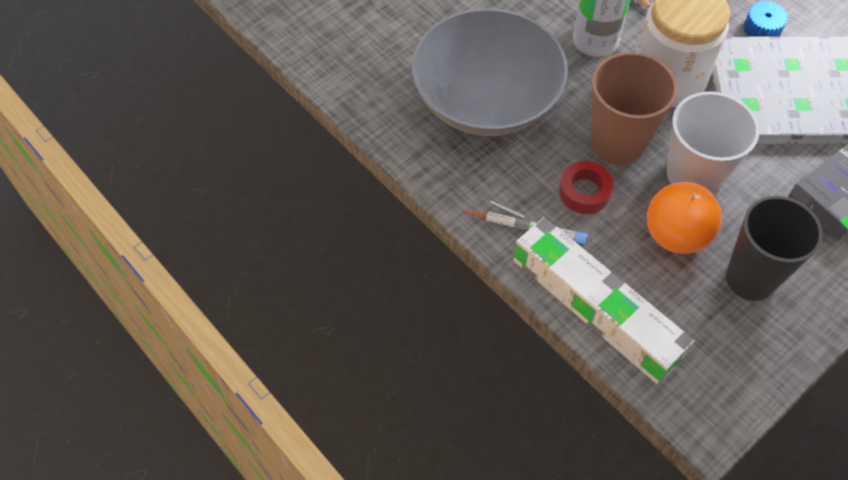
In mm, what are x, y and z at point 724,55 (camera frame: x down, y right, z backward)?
(-208, 338, -1059)

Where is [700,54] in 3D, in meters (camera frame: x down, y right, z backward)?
(-0.190, 0.283, -0.963)

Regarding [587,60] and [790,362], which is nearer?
[790,362]

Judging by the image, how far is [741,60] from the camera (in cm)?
105.5

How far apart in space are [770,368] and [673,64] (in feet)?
1.065

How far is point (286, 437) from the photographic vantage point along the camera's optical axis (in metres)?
0.689

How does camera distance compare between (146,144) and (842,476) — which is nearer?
(842,476)

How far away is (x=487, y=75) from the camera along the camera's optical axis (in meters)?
1.063

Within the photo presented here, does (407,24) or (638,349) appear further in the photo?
(407,24)

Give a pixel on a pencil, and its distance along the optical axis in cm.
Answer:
(524, 224), 95.7 cm

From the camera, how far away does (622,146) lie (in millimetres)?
969

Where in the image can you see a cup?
[631,95]

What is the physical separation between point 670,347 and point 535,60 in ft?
1.204

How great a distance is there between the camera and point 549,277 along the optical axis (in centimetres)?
90.9

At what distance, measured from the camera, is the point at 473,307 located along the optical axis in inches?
62.64

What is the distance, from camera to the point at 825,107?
3.351 ft

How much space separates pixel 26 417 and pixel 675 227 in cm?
109.6

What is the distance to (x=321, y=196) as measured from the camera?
1704 millimetres

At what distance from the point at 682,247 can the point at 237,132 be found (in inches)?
42.25
